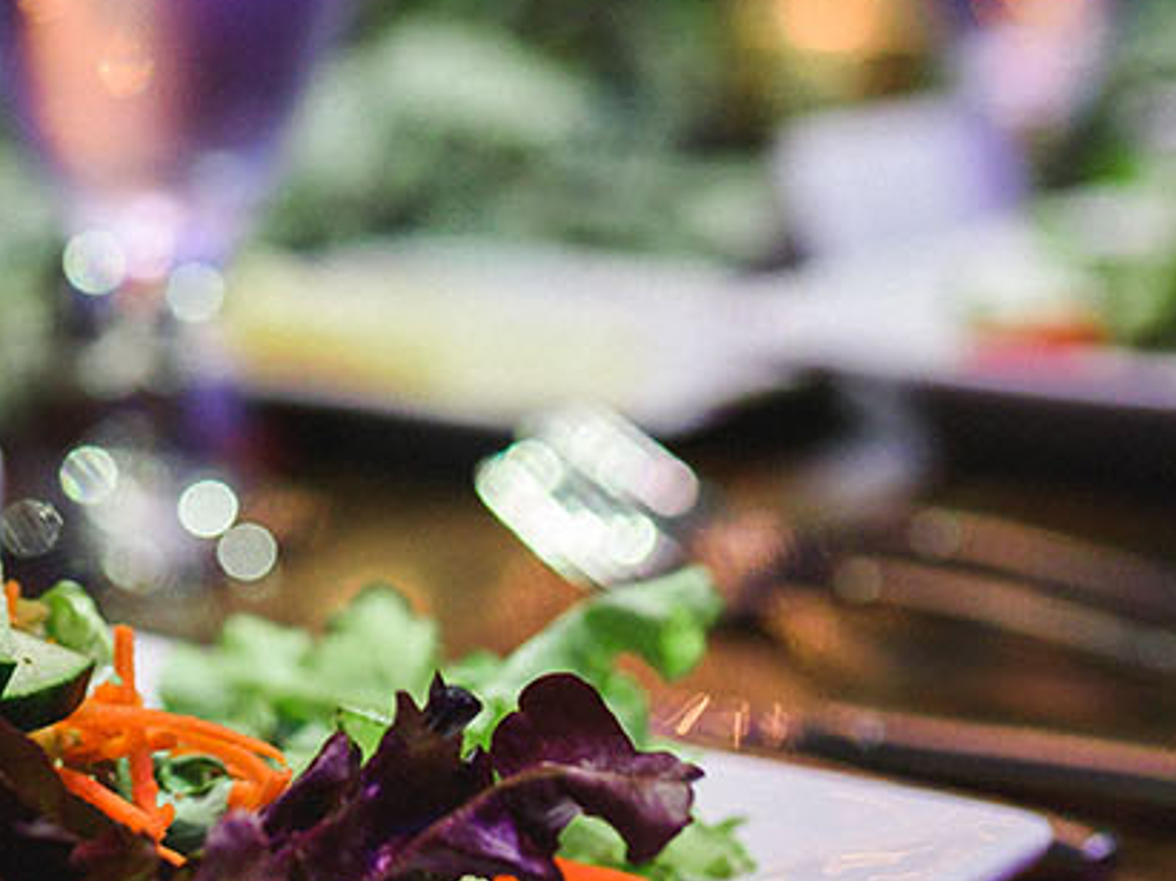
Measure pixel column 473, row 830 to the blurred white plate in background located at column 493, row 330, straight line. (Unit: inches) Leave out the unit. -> 13.5
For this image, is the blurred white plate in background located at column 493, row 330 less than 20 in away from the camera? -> no
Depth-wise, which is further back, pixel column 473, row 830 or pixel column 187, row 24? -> pixel column 187, row 24
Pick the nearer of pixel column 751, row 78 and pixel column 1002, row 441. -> pixel column 1002, row 441
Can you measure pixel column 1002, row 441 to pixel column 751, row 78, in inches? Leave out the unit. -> 13.7
